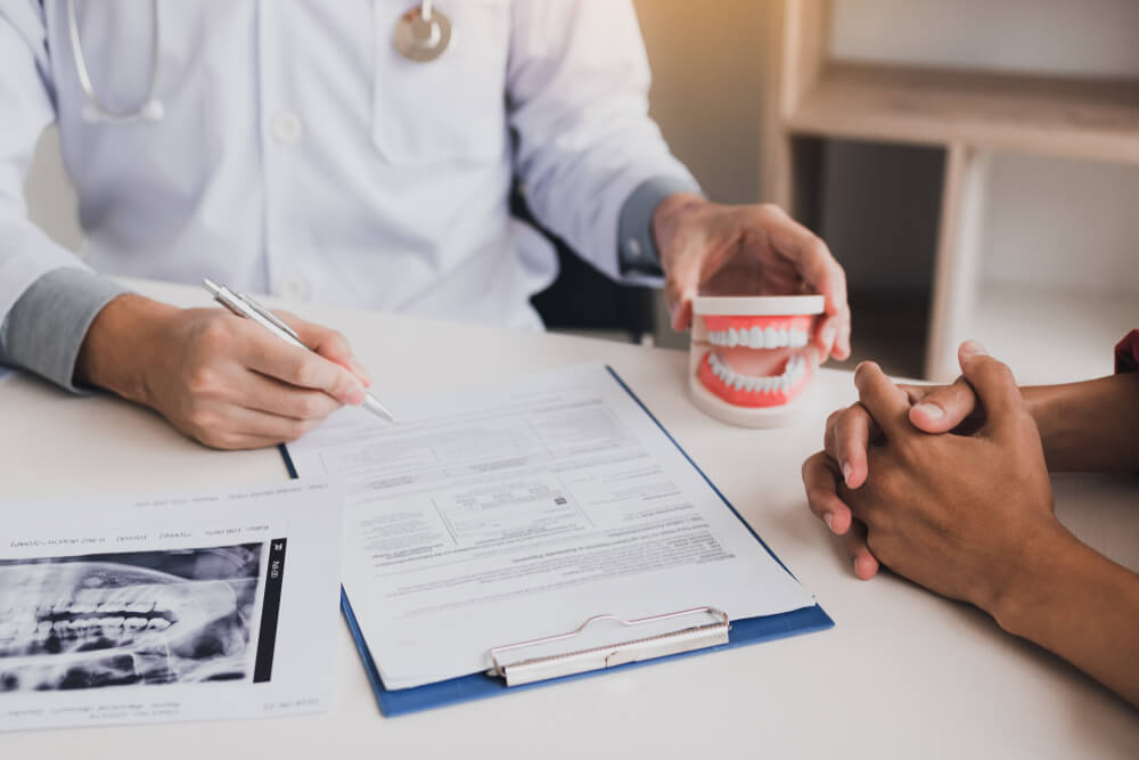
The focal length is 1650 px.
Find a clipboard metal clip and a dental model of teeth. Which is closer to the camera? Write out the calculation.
Clipboard metal clip: pixel (608, 651), depth ≈ 77.9 cm
Dental model of teeth: pixel (754, 358), depth ≈ 99.1 cm
Depths: 77.9 < 99.1
Closer to the camera: clipboard metal clip
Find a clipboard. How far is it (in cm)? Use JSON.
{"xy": [588, 658], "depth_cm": 77.8}
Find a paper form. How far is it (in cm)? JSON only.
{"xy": [525, 521], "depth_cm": 87.5}
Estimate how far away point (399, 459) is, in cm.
93.8
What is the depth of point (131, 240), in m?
1.278
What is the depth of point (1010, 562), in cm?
80.3
